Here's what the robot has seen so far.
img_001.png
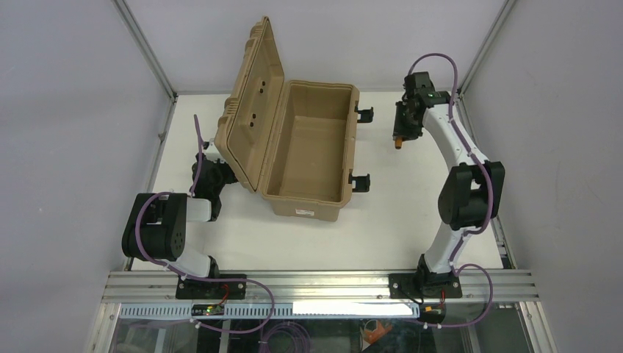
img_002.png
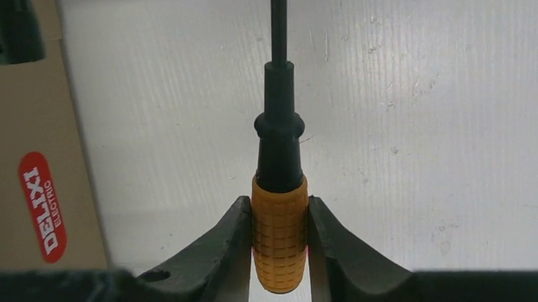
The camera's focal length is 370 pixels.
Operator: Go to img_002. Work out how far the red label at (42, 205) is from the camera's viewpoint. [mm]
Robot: 236 millimetres.
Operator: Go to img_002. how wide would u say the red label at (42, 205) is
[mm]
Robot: 20 millimetres.
